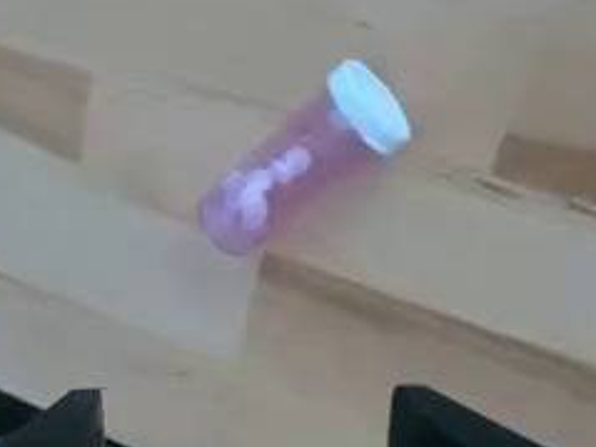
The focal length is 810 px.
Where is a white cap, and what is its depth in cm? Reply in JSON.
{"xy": [370, 106], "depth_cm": 21.2}
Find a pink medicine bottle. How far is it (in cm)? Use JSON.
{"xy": [298, 156], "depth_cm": 24.2}
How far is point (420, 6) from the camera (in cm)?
21.6
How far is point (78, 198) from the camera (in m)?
0.279
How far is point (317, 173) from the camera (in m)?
0.241
